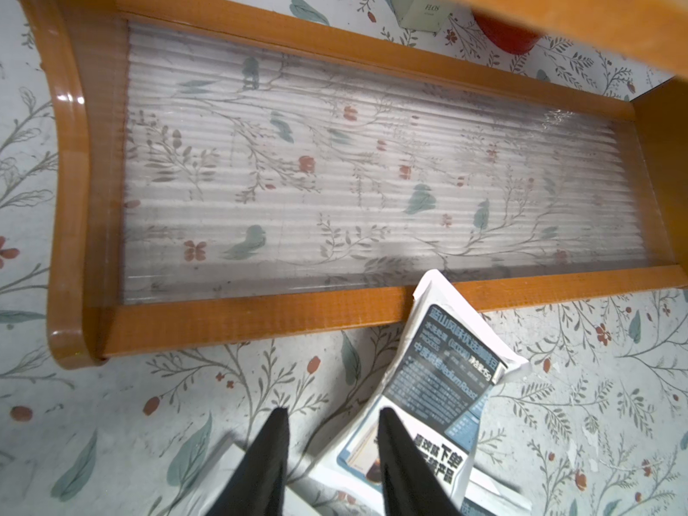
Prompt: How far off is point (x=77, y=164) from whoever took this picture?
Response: It's 0.110 m away.

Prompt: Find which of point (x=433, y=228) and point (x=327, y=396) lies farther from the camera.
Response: I think point (x=433, y=228).

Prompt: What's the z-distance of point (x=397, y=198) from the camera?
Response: Its depth is about 0.215 m.

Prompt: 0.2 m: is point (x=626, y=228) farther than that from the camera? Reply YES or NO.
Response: YES

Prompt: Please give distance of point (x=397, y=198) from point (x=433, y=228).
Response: I get 0.036 m.

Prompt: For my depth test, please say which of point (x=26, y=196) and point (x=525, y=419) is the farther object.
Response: My answer is point (x=525, y=419).

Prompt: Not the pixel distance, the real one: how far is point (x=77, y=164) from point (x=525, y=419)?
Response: ~0.301 m

